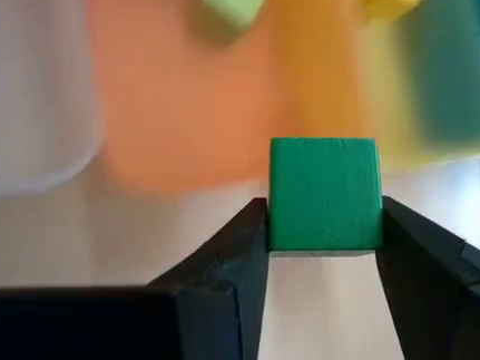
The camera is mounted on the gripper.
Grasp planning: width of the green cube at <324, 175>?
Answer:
29mm
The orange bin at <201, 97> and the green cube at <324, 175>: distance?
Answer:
138mm
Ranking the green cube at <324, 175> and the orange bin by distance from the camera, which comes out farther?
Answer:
the orange bin
